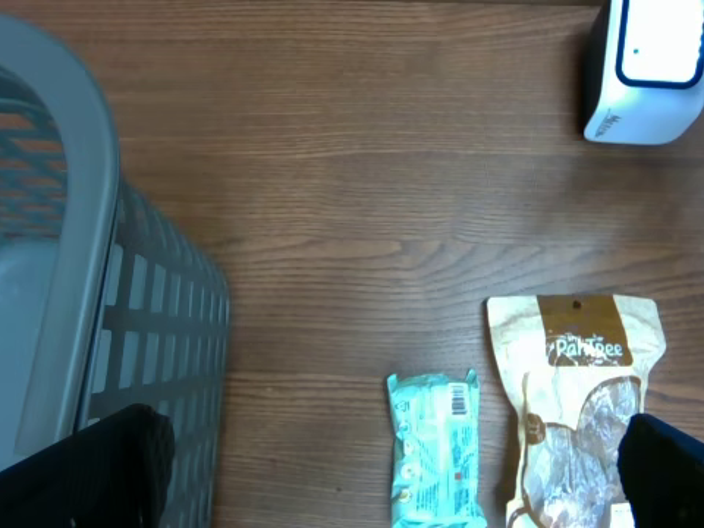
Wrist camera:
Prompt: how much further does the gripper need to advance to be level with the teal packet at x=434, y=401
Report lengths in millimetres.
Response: Around 235 millimetres forward.

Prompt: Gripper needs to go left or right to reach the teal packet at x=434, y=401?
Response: Should be right.

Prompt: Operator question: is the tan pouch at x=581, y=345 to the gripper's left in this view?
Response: No

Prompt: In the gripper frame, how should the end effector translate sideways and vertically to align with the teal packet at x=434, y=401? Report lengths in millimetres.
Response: Move 35 millimetres right and 202 millimetres down.

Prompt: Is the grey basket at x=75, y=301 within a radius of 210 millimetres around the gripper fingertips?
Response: Yes

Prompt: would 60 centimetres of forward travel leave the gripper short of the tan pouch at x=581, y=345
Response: No

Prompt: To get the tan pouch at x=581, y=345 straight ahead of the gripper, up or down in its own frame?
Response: The gripper should go down.

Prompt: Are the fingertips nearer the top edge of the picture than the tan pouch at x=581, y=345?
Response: No.

